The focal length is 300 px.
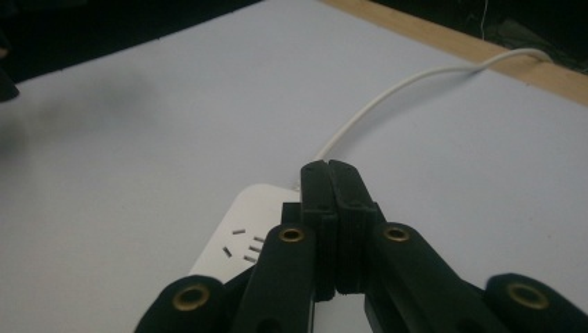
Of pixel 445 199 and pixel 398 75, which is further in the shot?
pixel 398 75

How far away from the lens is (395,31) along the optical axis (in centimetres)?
43.2

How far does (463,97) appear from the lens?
309 millimetres

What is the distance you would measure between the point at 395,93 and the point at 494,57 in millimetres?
134

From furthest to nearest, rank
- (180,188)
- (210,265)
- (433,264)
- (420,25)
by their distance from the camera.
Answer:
(420,25)
(180,188)
(210,265)
(433,264)

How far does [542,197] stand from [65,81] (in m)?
0.51

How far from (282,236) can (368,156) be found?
205 millimetres

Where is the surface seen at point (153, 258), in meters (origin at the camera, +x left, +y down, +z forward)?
(0.097, 0.064, 0.208)

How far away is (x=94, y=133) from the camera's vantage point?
0.30 m

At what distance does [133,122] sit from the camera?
311mm

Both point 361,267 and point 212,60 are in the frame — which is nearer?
point 361,267

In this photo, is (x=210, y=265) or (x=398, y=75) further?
(x=398, y=75)

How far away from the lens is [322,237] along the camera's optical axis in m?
0.07

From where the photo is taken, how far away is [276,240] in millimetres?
70

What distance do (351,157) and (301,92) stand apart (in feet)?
0.36

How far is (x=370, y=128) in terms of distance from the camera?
28.6 centimetres

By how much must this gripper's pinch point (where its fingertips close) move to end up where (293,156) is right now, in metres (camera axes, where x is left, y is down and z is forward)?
(0.009, -0.016, 0.155)

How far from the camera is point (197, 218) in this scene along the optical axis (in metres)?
0.23

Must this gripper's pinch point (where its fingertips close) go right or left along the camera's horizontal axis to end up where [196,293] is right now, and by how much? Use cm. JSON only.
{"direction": "left", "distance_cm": 2.8}

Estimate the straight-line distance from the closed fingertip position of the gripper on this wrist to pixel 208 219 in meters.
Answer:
0.14

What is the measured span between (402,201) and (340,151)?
0.07 meters

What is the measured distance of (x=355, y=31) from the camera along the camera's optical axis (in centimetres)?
42.5

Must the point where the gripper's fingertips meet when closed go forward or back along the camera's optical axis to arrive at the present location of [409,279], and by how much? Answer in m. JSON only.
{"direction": "back", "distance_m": 0.056}

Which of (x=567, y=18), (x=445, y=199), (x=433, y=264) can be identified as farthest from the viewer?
(x=567, y=18)

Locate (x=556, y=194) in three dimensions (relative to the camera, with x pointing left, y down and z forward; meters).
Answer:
(-0.198, 0.022, 0.225)

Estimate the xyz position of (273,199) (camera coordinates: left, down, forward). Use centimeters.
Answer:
(1.3, 2.2, 20.0)

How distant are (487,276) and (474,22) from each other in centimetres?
197.5
